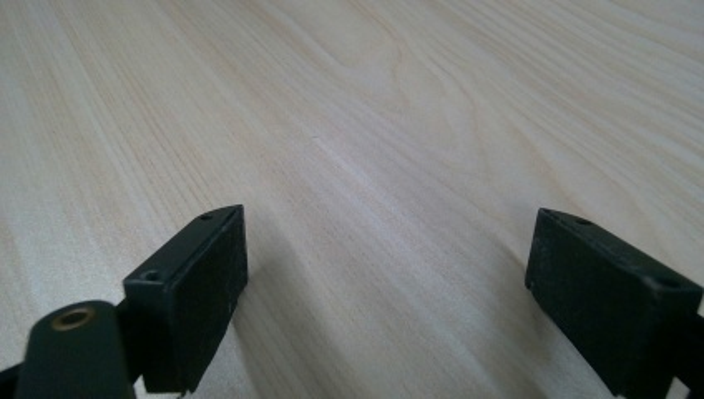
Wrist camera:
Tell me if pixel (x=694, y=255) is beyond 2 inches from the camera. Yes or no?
yes
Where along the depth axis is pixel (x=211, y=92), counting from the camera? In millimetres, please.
~138 millimetres
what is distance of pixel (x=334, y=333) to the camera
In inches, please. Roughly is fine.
~4 inches
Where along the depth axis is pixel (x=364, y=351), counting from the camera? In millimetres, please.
~94 millimetres
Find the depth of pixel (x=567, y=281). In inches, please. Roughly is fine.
~3 inches
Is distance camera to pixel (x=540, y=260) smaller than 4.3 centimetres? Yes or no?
no
